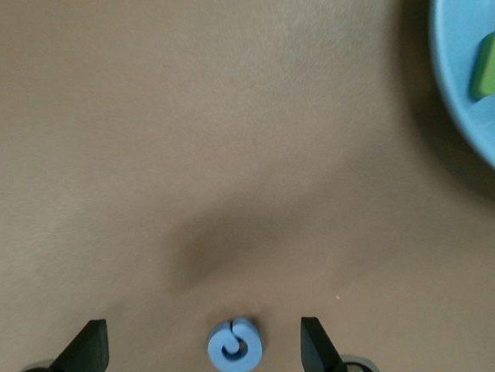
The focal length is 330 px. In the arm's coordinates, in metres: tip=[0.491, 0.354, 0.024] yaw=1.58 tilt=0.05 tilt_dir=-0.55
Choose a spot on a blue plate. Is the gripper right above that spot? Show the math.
Blue plate: pixel (462, 23)
Spot straight below the gripper: (208, 297)
Offset right in the image ≈ 0.130 m
Offset up in the image ≈ 0.147 m
Image right, in the arm's axes = (cos(yaw), sin(yaw)) = (cos(1.58), sin(1.58)) = (-0.009, 1.000)
Image up, in the arm's axes = (-sin(yaw), cos(yaw)) = (-1.000, -0.009)
Move = offset right × image right + offset up × image up = 0.130 × (-0.009, 1.000) + 0.147 × (-1.000, -0.009) = (-0.148, 0.129) m
Target = tip + move = (0.491, 0.354) + (-0.148, 0.129) = (0.343, 0.483) m
Distance to move = √((-0.148)² + 0.129²) = 0.196 m
Lined up (within 0.02 m)? 0.196 ≥ 0.02, so no
